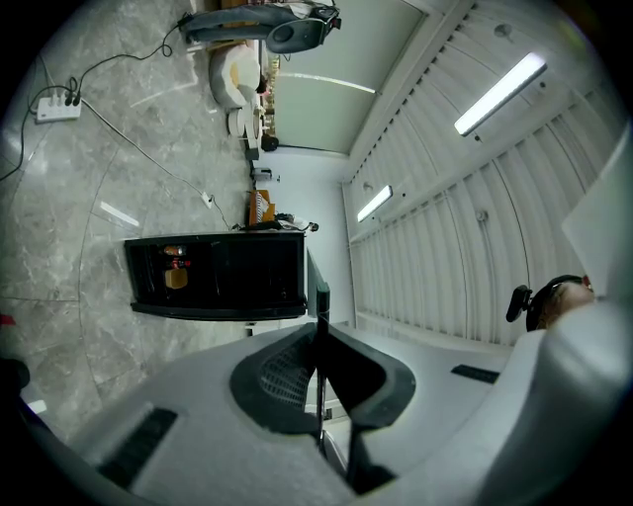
Operator: Between the spot at pixel (356,316) and the spot at pixel (244,208), how far is it (cm)?
Robot: 382
Operator: what depth is the spot at pixel (197,241) at
I need it in cm.
Robot: 58
Operator: Is the spot at pixel (356,316) nearer to the camera than the spot at pixel (277,118), or the other way round?
Robot: spot at pixel (277,118)
